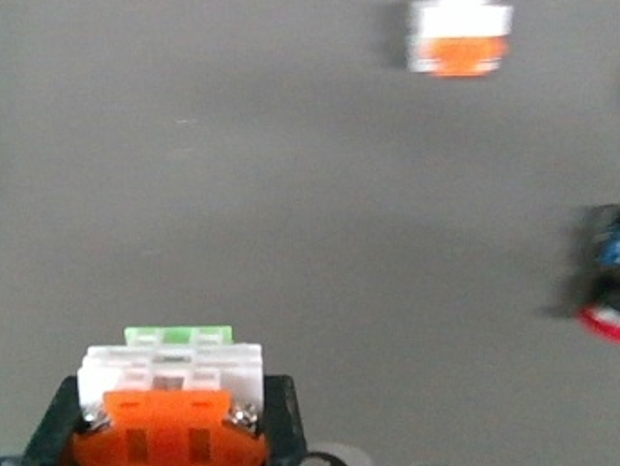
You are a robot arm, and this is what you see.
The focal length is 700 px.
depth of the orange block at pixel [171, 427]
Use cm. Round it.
13

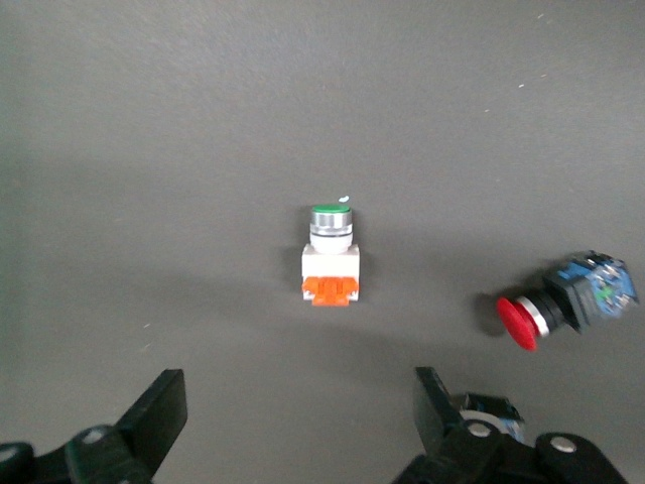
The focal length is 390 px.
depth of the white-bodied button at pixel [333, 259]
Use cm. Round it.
25

